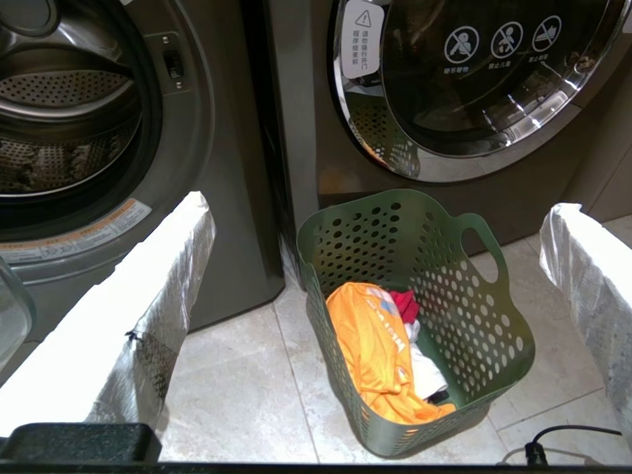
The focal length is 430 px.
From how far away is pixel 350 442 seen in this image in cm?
74.8

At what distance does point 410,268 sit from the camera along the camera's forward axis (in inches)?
33.70

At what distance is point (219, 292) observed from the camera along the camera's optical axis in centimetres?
83.1

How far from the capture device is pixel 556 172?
851 mm

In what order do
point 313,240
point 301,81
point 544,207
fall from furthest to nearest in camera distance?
point 544,207, point 313,240, point 301,81

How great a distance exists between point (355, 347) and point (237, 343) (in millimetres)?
278

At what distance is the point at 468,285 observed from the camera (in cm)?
67.0

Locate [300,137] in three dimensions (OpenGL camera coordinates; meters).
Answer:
(-0.022, 0.149, -0.638)

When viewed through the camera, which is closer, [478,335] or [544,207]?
[478,335]

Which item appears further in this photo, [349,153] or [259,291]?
[259,291]

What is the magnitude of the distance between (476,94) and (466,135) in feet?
0.241

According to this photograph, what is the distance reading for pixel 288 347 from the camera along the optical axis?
0.870m

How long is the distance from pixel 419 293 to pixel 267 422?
1.243 ft

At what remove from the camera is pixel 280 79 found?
1.880ft

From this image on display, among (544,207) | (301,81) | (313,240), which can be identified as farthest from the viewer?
(544,207)

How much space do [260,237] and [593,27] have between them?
63.4 centimetres

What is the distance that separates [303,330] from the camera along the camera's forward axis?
894 mm

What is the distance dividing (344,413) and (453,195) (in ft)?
1.488

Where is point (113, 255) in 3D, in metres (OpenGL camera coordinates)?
(-0.313, -0.028, -0.679)

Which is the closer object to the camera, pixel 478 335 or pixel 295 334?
pixel 478 335

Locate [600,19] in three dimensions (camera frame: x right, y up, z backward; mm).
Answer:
(430, 329, -619)

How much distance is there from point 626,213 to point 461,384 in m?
0.675

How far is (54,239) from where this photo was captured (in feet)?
2.121
